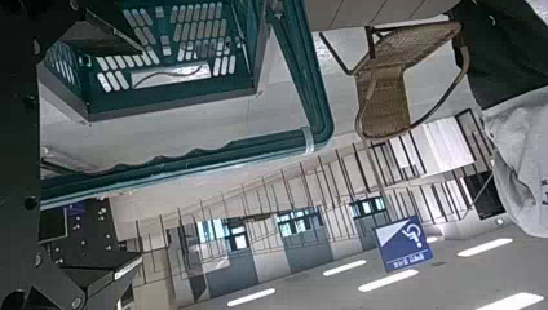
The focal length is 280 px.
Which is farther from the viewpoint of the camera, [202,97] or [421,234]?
[421,234]

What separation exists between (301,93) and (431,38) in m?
1.414

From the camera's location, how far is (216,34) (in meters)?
0.341

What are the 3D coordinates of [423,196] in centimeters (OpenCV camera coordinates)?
(287.6, 75.9, 545.0)

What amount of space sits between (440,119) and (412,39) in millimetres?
3779

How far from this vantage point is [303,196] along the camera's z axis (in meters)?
4.442

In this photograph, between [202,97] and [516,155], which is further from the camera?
[516,155]

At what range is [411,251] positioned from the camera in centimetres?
324.7

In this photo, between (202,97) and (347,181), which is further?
(347,181)

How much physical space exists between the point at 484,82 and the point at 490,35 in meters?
0.223

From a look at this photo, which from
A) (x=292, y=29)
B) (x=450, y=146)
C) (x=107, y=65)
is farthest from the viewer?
(x=450, y=146)

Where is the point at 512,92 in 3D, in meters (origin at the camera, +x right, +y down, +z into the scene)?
(1.087, -0.304, 1.279)

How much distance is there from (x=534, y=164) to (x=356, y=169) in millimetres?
3275

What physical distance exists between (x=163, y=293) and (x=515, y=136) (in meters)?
5.848

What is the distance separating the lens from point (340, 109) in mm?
2996

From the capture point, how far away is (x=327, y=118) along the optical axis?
168mm

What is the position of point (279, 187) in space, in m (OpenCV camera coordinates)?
(0.062, 0.463, 4.374)

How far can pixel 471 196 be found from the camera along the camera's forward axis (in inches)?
200.94

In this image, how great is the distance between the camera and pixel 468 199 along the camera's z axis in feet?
16.690

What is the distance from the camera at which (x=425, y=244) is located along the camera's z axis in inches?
129.35

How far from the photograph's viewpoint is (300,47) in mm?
175

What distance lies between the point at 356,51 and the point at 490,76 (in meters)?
0.879

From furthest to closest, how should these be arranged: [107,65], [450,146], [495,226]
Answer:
1. [495,226]
2. [450,146]
3. [107,65]
